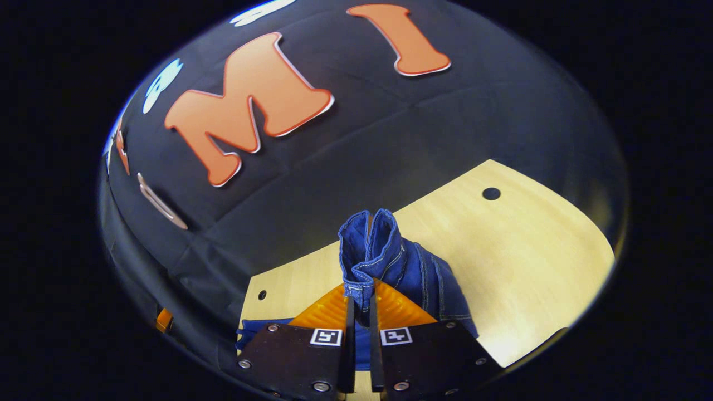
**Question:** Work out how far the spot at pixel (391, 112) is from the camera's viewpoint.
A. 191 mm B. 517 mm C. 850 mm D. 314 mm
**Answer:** D

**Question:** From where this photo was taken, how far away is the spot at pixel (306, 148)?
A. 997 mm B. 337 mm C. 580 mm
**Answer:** B

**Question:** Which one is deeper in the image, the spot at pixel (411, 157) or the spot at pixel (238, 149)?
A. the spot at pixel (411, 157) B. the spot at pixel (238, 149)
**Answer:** A

